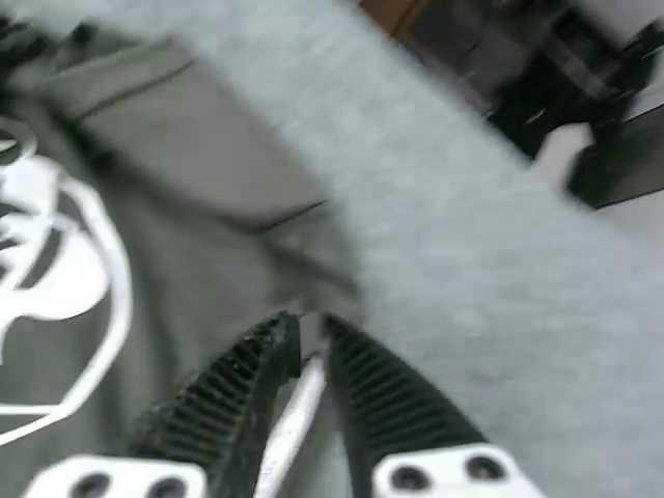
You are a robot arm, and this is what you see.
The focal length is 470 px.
### Which lies at a shorter distance from the camera: the spot at pixel (423, 30) or the spot at pixel (340, 79)?
The spot at pixel (340, 79), it seems.

### Can you tell how far the spot at pixel (608, 193) is from the camera? A rough figure will do.
About 87 cm.

### How far does the camera sit from the spot at pixel (307, 469)? A rough figure will do.
Close to 21 cm.

### Let me know how far beyond the spot at pixel (44, 228) the spot at pixel (647, 192) sits along the viewing direction. A rough figure will do.
The gap is 58 cm.

### What's the distance from my viewpoint to the spot at pixel (193, 26)? A rough figure will do.
The depth is 24 cm.

